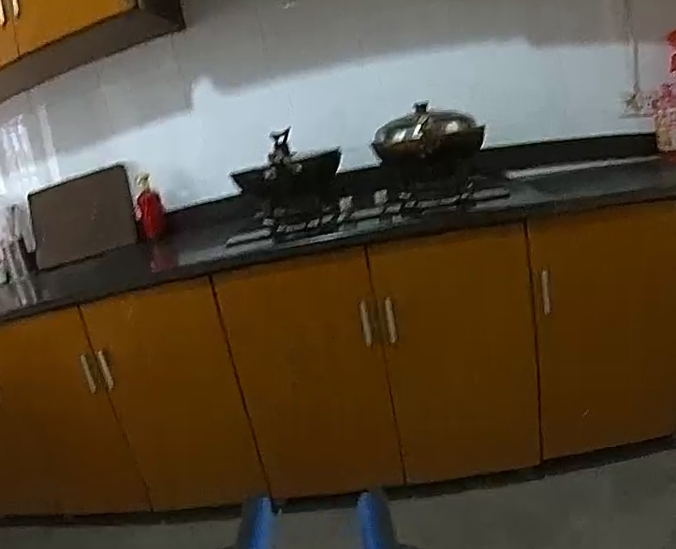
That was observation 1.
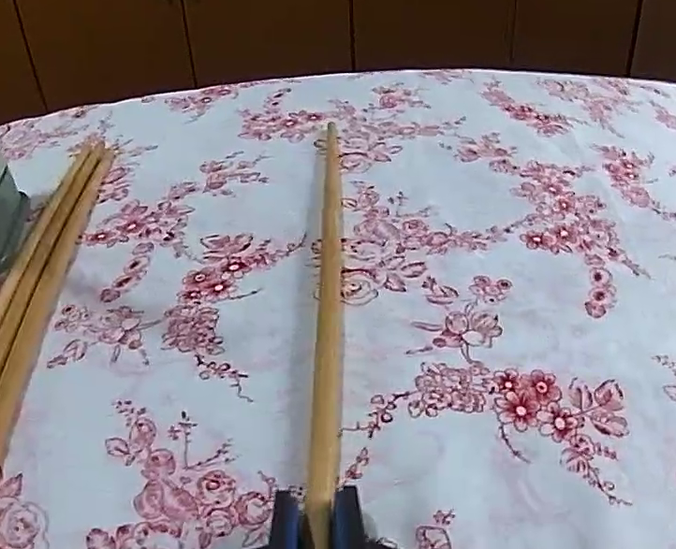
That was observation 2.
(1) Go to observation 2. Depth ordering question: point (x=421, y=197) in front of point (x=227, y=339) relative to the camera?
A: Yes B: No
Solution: B
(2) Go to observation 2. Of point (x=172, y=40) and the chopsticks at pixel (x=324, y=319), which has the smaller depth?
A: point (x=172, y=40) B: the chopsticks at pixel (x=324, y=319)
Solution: B
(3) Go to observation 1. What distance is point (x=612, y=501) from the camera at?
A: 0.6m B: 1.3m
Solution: B
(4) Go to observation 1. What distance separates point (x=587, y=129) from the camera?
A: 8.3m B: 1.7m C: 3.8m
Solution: B
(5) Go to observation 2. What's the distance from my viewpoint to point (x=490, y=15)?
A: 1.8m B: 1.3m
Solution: B
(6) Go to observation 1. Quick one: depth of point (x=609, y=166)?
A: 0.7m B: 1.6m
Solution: B
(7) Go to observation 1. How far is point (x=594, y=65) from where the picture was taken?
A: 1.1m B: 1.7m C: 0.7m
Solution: B
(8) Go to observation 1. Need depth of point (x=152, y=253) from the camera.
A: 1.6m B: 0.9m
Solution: A
